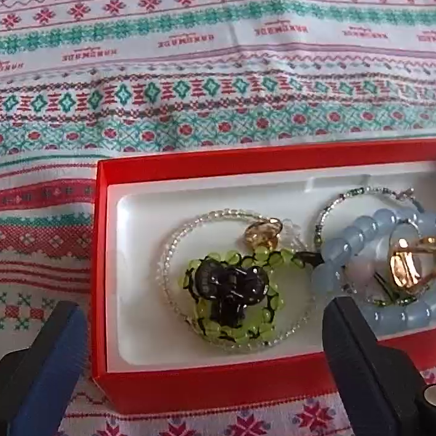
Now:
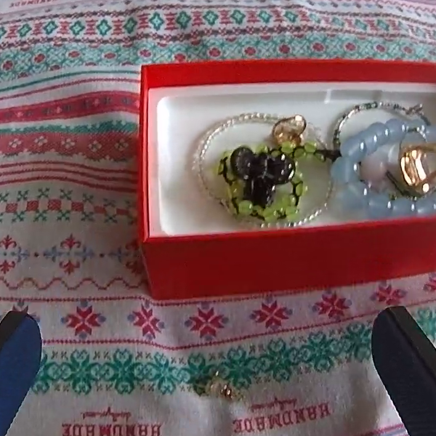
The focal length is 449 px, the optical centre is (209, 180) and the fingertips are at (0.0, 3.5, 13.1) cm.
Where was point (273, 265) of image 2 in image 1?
[246, 389]
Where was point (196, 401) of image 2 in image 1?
out of view
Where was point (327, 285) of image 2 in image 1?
[308, 395]
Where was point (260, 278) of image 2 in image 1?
[233, 397]
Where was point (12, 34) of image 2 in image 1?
out of view
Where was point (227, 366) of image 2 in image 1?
out of view
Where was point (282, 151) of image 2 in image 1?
[255, 260]
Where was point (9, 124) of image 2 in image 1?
out of view
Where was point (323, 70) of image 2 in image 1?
[303, 155]
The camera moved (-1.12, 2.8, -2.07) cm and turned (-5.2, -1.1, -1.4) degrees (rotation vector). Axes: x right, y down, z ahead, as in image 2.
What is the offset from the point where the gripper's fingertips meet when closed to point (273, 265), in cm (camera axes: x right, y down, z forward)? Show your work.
Match in image 1: (246, 389)
Lens distortion: too large to triangulate
Estimated depth: about 17.4 cm
Right of the camera: about 2.6 cm
Down from the camera: about 3.4 cm
From the fingertips = (right, down, depth) - fingertips = (2.6, 3.4, 17.4) - (0.0, 3.5, 13.1) = (2.6, -0.1, 4.3) cm
Would closing now pinch that exact spot? no
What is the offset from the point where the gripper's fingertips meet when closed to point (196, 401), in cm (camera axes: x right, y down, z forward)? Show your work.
Match in image 1: out of view, so can't triangulate
Estimated depth: about 16.9 cm
Right of the camera: about -0.5 cm
Down from the camera: about 9.1 cm
From the fingertips = (right, down, depth) - fingertips = (-0.5, 9.1, 16.9) - (0.0, 3.5, 13.1) = (-0.5, 5.6, 3.8) cm
Would closing now pinch that exact spot? no
